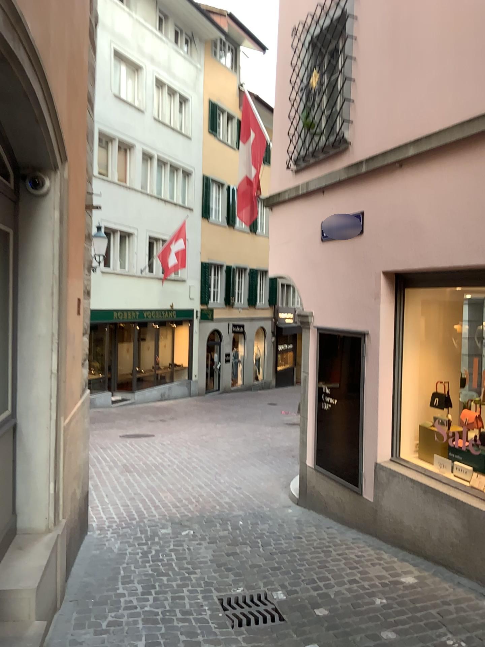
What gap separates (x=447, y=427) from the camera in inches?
178

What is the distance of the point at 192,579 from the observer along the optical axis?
13.3 feet

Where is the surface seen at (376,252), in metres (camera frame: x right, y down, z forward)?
(1.23, -0.64, 4.99)

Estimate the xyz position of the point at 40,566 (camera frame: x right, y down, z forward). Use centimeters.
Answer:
(-114, 137, 302)

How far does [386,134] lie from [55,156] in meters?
2.93

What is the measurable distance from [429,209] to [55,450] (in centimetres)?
334

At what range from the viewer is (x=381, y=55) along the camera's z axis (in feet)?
16.2

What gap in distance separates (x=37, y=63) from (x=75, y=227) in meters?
1.12

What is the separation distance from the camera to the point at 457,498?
4.09 m

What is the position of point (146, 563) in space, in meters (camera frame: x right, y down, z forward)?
(-0.77, 1.93, 4.31)

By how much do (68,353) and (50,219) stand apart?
35.1 inches

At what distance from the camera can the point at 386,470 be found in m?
4.79

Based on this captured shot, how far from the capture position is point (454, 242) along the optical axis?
13.5 feet

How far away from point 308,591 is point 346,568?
47 centimetres

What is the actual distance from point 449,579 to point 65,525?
2777 mm

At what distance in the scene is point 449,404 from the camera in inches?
178

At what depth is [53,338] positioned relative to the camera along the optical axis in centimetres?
351

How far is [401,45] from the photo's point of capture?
15.2 feet
